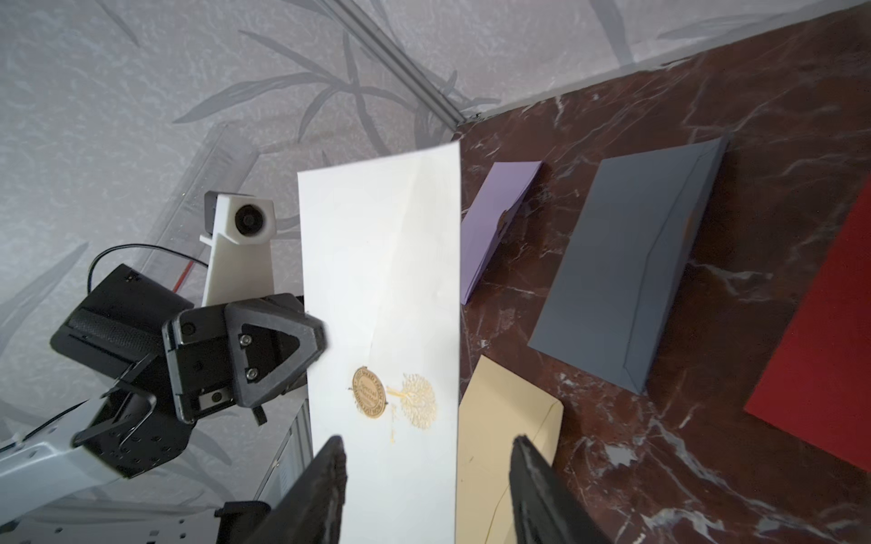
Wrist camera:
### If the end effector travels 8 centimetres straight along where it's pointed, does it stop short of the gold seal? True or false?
false

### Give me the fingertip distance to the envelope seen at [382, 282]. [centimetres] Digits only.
7.2

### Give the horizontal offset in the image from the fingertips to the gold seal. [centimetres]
left by 2.9

